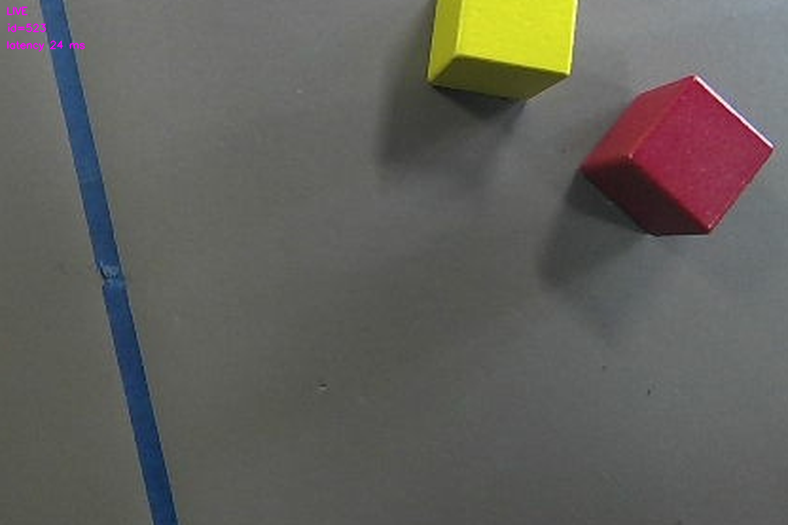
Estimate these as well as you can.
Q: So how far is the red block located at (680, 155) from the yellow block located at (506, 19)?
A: 0.09 metres
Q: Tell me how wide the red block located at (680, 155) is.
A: 0.07 metres
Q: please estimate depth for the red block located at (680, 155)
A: 0.37 metres
